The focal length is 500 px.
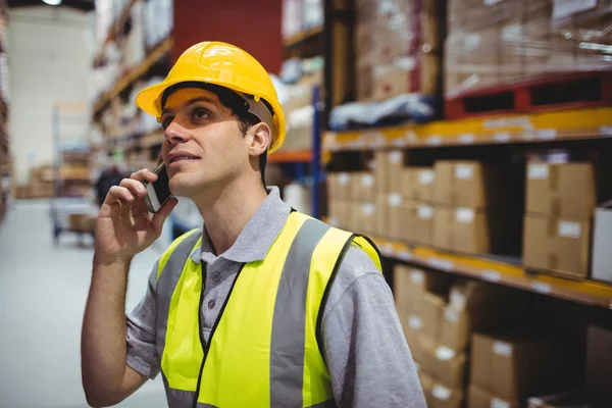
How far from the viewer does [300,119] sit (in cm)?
462

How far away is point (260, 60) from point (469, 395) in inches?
118

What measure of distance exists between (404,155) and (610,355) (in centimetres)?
163

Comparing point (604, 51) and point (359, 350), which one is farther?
point (604, 51)

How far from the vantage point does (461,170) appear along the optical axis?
2.82 m

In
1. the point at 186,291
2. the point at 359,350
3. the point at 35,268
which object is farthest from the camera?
the point at 35,268

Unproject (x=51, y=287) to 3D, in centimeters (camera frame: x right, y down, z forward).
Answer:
(-272, 89, 530)

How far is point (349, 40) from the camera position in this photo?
411 centimetres

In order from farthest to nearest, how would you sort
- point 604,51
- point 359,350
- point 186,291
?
point 604,51 → point 186,291 → point 359,350

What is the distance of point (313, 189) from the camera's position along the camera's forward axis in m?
4.14

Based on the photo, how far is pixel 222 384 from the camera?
1191 mm

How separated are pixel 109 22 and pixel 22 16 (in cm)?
232

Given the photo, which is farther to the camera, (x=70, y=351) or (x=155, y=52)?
(x=155, y=52)

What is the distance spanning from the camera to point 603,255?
210 centimetres

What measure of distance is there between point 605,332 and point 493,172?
964mm

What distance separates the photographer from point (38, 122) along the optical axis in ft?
58.2

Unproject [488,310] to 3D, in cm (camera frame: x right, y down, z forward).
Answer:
(110, 64, 299)

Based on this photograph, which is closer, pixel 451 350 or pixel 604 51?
pixel 604 51

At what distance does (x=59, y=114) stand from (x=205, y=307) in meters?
15.7

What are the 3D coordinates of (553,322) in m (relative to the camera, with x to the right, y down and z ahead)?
(1.65, 0.79, 3.30)

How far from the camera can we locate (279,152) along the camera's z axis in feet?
15.7

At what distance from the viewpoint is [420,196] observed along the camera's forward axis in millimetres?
3131

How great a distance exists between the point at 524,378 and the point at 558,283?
63cm
